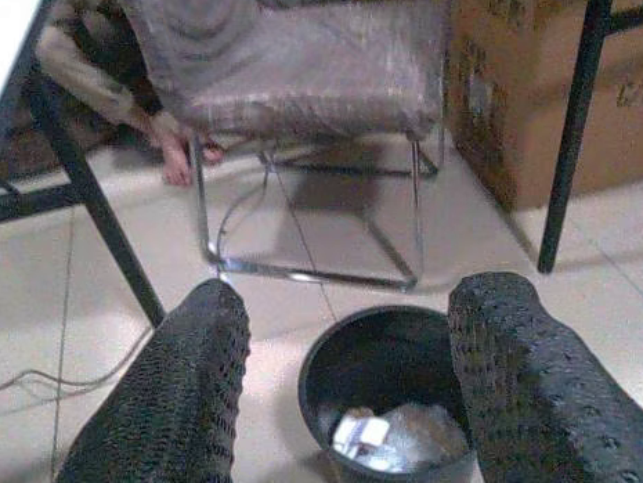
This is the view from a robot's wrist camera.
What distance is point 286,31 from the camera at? ~104.1 cm.
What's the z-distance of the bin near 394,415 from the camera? ~83.9 cm.
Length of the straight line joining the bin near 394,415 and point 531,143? ~57.6 cm.
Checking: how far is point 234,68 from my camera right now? ~96.4 cm.
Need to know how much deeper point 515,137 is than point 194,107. ~17.8 cm.
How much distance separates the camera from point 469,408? ~9.2 cm.
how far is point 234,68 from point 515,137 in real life ~53.8 cm.
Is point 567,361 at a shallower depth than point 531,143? Yes.
